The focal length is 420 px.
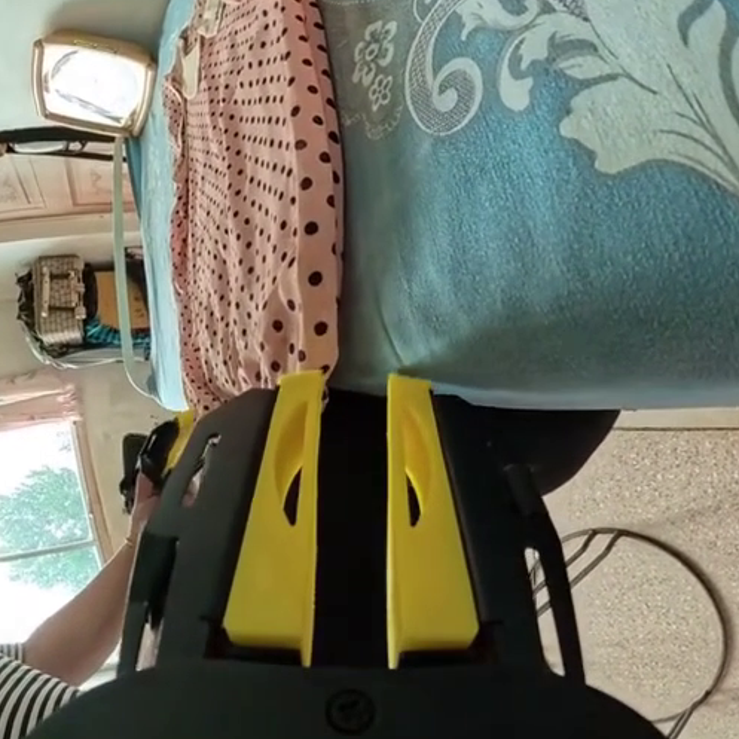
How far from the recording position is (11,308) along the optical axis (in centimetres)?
296.5

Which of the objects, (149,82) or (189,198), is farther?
(149,82)

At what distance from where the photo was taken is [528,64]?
13.5 cm

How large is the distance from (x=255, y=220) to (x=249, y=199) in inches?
1.27

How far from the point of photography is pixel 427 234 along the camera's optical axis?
0.197 metres

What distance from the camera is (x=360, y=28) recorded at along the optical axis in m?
0.228

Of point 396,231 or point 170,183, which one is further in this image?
point 170,183

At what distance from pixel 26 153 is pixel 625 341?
88.69 inches

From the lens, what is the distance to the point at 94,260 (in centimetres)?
282.4

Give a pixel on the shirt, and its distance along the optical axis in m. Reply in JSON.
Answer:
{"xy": [259, 171], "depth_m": 0.370}

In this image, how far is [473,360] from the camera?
0.616ft

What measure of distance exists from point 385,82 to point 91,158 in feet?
6.863

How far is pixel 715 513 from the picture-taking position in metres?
0.605

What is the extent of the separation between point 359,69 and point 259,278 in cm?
21.2

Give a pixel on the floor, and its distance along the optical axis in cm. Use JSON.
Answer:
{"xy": [675, 588], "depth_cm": 66.1}

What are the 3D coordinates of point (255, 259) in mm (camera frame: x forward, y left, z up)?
(396, 113, 110)

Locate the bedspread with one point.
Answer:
(705, 112)

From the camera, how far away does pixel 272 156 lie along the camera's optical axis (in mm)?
339

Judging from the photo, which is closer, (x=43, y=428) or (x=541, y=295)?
(x=541, y=295)

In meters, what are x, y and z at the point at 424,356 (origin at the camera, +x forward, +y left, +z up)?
(0.208, -0.028, 0.007)
